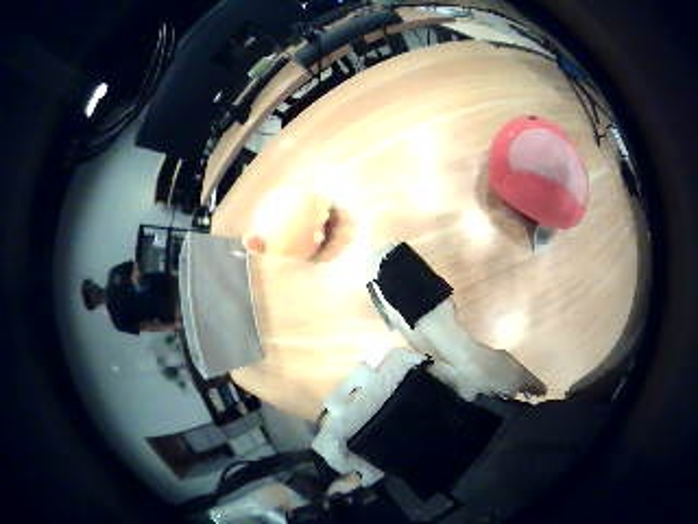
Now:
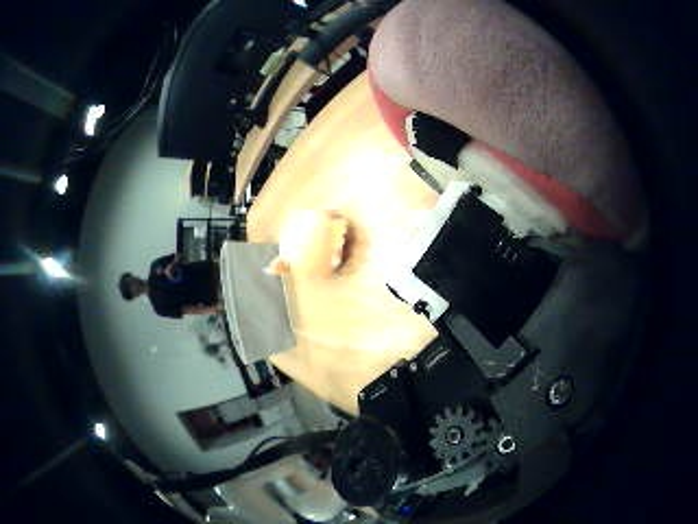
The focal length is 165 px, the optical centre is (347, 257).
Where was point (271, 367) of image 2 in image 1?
[235, 390]
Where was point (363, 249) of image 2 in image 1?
[346, 230]
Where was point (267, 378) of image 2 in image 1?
[231, 405]
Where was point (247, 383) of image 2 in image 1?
[211, 409]
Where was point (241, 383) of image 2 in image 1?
[204, 410]
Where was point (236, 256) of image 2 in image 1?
[199, 254]
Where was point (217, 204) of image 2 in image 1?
[179, 213]
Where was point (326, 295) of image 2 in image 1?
[301, 289]
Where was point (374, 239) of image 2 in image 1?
[357, 219]
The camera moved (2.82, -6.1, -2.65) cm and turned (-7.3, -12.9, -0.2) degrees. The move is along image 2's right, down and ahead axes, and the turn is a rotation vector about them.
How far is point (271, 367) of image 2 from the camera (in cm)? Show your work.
Same point in image 1: (235, 390)
Lens distortion: too large to triangulate
Estimated depth ≈ 210.5 cm
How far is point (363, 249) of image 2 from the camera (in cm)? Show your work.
Same point in image 1: (346, 230)
Lens distortion: small
Without the rotation = (346, 230) rotated by (7.3, 12.9, 0.2) degrees = (384, 207)
Shift in y = 207 - 249 = -42 px
Pixels from centre = 207 - 257 = -50 px
Depth = (focal length · move down - pixels from centre · move ahead) / shift = (165 · (-6.1) - (-50) · (-2.65)) / (-42) = (-1006.5 - 132.5) / (-42) = -1139 / (-42) = 27.1 cm
